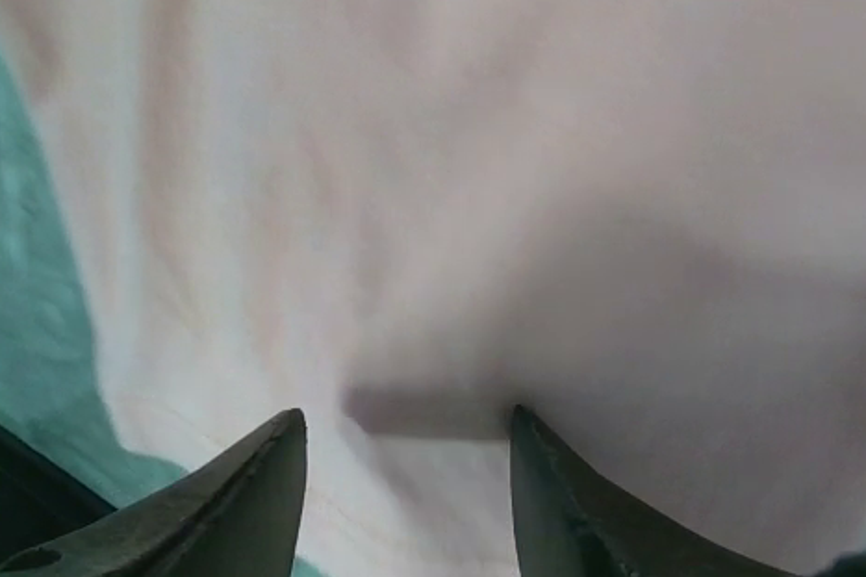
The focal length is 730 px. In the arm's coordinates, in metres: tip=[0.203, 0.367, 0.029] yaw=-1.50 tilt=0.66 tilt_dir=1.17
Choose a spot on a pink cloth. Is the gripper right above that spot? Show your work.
Pink cloth: at (642, 167)
Where the gripper would land: (448, 391)
Gap right in the image: about 0.035 m
Gap up in the image: about 0.059 m
Image right, in the arm's axes = (cos(yaw), sin(yaw)) = (cos(-1.50), sin(-1.50)) = (0.071, -0.997)
Image up, in the arm's axes = (-sin(yaw), cos(yaw)) = (0.997, 0.071)
Move = gap right * image right + gap up * image up = 0.035 * (0.071, -0.997) + 0.059 * (0.997, 0.071) = (0.061, -0.031) m
New position = tip + move = (0.203, 0.367) + (0.061, -0.031) = (0.264, 0.336) m
Distance to move = sqrt(0.061^2 + (-0.031)^2) = 0.068 m
Lined up (within 0.02 m)? 0.068 >= 0.02, so no
